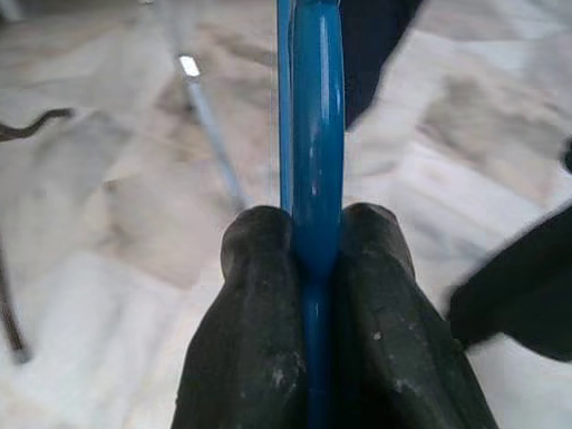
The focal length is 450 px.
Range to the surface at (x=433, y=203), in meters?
Approx. 0.912 m.
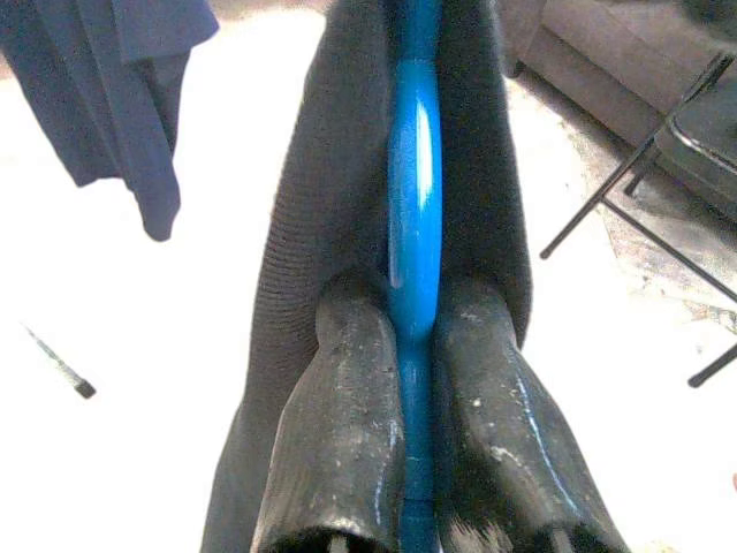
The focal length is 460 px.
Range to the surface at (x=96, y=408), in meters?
Approx. 0.771 m.
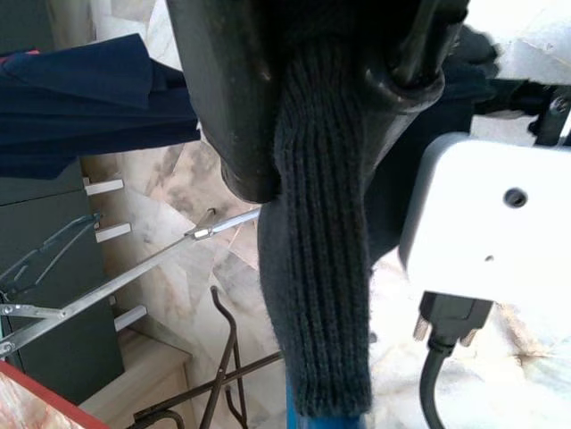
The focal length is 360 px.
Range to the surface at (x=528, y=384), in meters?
Approx. 0.875 m.
